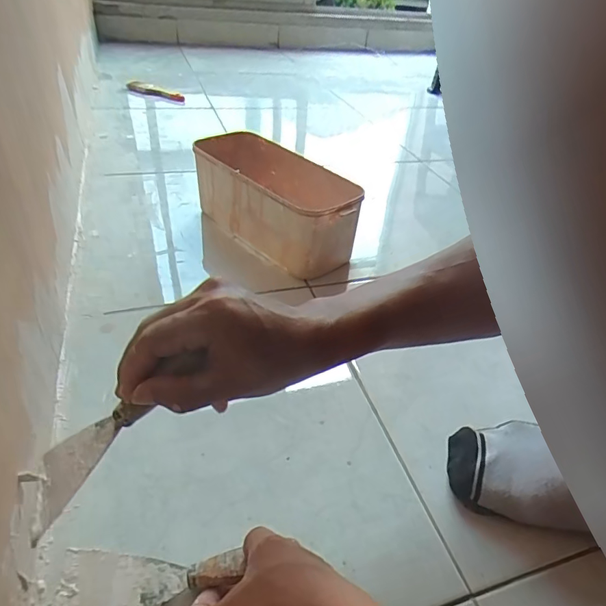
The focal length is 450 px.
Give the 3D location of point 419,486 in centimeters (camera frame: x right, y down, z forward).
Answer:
(10.8, 17.0, 41.2)

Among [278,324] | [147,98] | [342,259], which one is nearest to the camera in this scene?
[278,324]

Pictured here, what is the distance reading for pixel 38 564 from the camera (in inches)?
13.38

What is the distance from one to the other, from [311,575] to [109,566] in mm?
185

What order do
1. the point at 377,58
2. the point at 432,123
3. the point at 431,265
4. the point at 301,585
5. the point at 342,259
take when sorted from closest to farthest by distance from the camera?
the point at 301,585, the point at 431,265, the point at 342,259, the point at 432,123, the point at 377,58

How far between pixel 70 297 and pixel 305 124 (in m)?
1.548

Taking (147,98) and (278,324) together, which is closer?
(278,324)

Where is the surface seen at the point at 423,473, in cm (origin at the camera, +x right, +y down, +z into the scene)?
(11.5, 16.3, 42.3)

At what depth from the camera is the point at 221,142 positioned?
73.8cm

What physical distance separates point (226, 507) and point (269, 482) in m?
0.043

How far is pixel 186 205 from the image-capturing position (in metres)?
0.783

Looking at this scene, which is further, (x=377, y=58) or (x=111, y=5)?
(x=377, y=58)

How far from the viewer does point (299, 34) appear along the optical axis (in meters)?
1.897

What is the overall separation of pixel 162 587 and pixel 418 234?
2.098 feet

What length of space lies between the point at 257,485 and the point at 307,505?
4.8cm

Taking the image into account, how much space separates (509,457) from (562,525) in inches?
2.64

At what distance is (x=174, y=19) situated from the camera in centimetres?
173.1

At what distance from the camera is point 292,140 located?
6.427 ft

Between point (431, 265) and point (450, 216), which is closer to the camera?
point (431, 265)

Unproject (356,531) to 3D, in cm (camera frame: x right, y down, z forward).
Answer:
(4.5, 19.3, 37.6)

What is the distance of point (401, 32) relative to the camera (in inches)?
77.75

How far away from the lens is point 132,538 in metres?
0.358

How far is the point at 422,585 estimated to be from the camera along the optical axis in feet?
1.126
